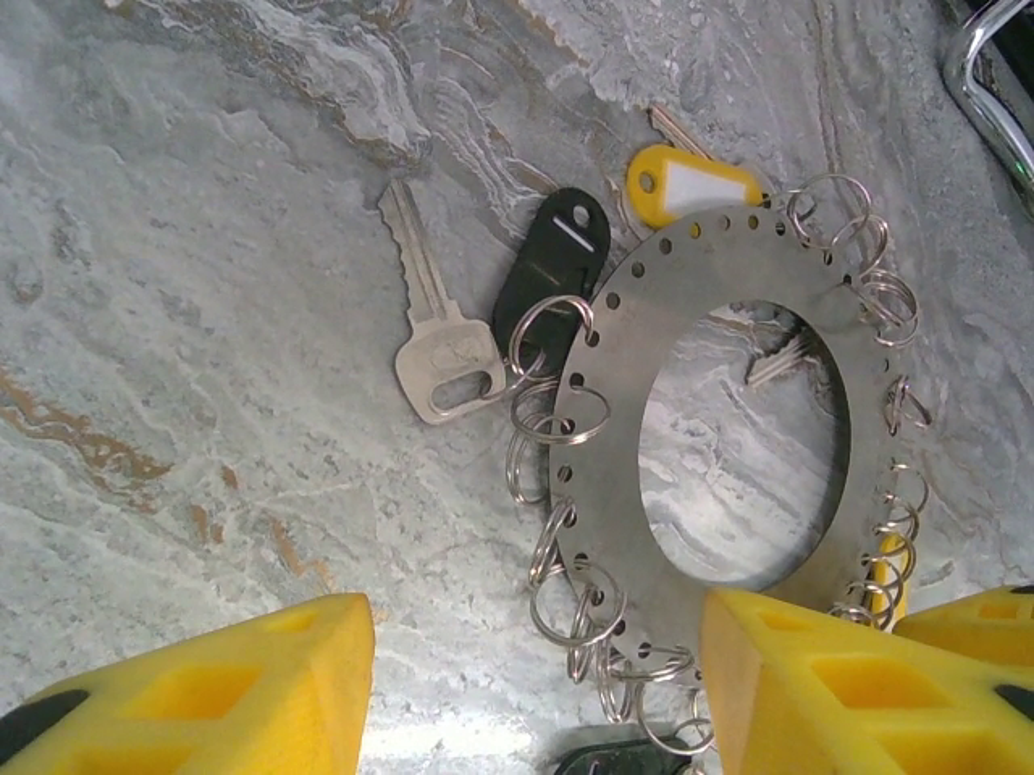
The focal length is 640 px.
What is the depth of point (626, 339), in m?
0.163
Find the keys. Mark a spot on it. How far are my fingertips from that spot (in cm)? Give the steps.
Where the fingertips would meet: at (533, 626), depth: about 9.3 cm
Keys: at (430, 331), depth: about 14.1 cm
Forward = object depth - fingertip depth = 14.1 - 9.3 = 4.8 cm
Right of the fingertips: about -2.2 cm
Down from the fingertips: about -4.8 cm
Straight-line distance = sqrt(forward^2 + right^2 + down^2) = sqrt(4.8^2 + (-2.2)^2 + (-4.8)^2) = 7.1 cm
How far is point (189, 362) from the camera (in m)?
0.119
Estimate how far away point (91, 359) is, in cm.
11.1
